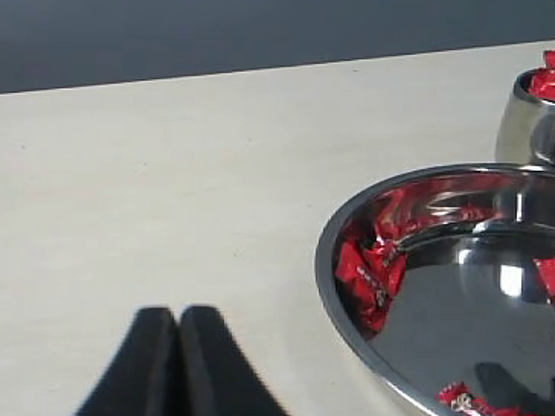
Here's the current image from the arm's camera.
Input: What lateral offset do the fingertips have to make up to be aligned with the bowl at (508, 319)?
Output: 18.8 cm right.
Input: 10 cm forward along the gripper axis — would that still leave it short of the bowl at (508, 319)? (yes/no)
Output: Yes.
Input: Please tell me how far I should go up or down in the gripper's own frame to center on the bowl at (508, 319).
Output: 15.7 cm down.
